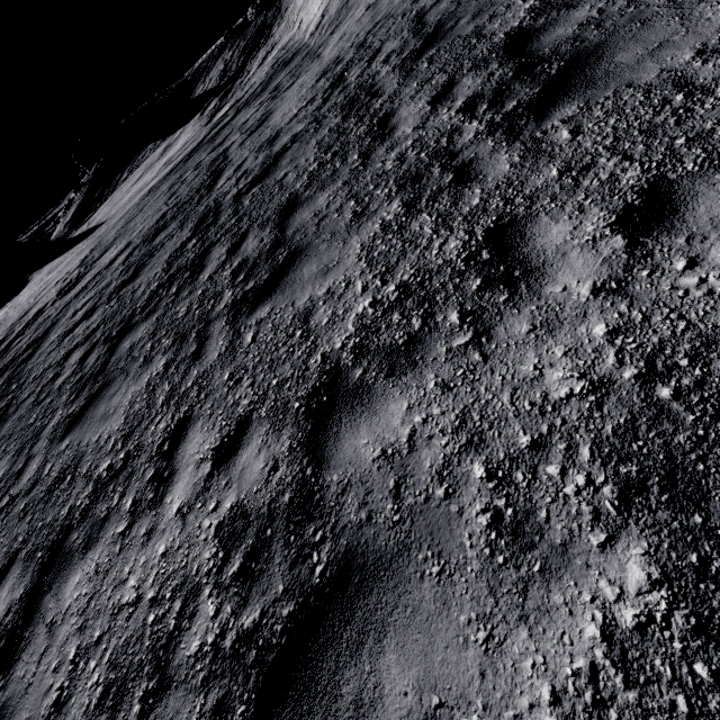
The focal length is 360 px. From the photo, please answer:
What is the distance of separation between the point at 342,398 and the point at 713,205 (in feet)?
9.94

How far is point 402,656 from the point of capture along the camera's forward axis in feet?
6.53

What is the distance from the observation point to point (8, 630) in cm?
410

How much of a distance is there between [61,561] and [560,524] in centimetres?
536

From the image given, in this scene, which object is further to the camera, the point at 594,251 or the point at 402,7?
the point at 402,7

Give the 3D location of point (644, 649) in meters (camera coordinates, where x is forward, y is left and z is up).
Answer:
(1.56, -1.23, -1.25)

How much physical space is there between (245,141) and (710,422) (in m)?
12.1

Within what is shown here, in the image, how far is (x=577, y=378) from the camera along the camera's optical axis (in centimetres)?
230

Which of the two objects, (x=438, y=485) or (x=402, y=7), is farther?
(x=402, y=7)

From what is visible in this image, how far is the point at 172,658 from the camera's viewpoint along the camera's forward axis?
2.71 meters

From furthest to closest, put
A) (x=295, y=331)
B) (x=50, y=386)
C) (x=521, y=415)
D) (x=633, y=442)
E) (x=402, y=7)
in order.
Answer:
(x=402, y=7) > (x=50, y=386) > (x=295, y=331) > (x=521, y=415) > (x=633, y=442)

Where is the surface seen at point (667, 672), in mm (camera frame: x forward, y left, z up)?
(1490, -1274, -1292)

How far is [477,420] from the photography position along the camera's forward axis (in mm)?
2492

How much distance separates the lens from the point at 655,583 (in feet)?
5.39

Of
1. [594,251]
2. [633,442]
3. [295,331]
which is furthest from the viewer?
[295,331]

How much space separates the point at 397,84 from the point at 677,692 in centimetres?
819

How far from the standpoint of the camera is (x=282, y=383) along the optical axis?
3791 millimetres

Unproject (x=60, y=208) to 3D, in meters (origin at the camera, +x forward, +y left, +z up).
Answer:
(45.34, 37.76, 19.06)

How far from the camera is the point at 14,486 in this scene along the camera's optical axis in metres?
5.94

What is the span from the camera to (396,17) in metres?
8.86

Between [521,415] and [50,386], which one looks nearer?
[521,415]

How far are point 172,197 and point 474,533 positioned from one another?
1316cm

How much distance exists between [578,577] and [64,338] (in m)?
11.2
